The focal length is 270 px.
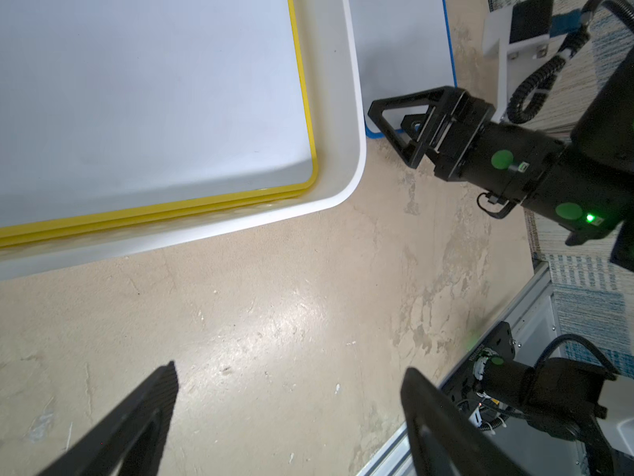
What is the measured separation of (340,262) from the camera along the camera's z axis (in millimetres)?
313

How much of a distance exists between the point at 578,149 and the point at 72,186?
1.237 ft

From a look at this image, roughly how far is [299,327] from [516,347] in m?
0.49

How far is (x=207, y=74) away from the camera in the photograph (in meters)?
0.22

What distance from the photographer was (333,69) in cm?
24.8

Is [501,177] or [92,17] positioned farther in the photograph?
[501,177]

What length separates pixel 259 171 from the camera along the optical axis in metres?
0.25

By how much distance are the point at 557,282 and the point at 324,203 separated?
0.68 meters

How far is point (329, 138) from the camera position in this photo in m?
0.27

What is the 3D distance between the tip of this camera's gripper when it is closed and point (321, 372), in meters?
0.23

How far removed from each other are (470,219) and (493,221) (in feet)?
0.23

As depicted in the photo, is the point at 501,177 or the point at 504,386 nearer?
the point at 501,177

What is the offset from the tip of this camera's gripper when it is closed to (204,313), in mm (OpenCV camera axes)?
(-91, 15, 134)

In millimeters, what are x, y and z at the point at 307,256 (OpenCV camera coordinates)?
(-12, 18, 287)

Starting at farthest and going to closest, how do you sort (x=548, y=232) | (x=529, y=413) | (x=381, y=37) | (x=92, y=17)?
(x=548, y=232) > (x=529, y=413) > (x=381, y=37) > (x=92, y=17)

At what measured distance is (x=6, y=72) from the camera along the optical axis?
0.494ft

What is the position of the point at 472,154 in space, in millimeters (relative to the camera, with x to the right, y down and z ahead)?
(142, -73, 261)

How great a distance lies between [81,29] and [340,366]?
14.61 inches

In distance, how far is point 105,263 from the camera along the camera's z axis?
186 mm

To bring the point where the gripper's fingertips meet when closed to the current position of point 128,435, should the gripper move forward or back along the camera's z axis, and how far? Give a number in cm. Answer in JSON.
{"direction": "back", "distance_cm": 3.0}

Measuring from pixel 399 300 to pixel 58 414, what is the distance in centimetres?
35.3

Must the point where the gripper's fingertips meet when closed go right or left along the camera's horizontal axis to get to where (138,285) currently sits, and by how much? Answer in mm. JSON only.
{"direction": "left", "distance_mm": 133}

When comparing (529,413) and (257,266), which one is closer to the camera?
(257,266)

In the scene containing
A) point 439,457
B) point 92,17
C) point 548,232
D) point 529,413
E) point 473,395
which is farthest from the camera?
point 548,232

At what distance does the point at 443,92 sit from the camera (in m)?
0.24

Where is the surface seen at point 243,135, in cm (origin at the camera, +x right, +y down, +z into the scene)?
(-7.0, -9.0, 23.9)

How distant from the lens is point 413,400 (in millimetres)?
93
